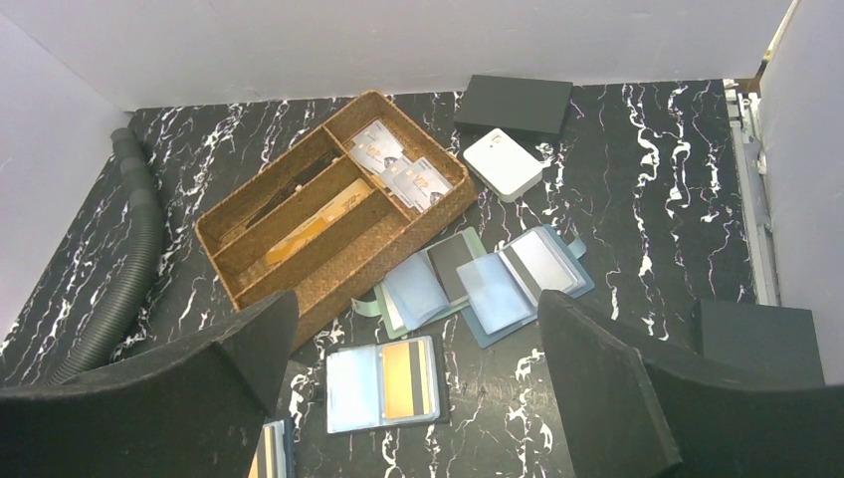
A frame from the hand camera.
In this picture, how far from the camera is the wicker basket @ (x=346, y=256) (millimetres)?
627 millimetres
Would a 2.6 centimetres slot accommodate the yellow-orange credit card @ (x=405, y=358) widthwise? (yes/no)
No
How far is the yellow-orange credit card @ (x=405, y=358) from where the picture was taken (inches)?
20.8 inches
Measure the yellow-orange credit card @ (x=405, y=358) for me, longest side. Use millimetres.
85 millimetres
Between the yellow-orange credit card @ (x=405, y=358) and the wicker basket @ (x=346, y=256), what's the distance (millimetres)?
180 millimetres
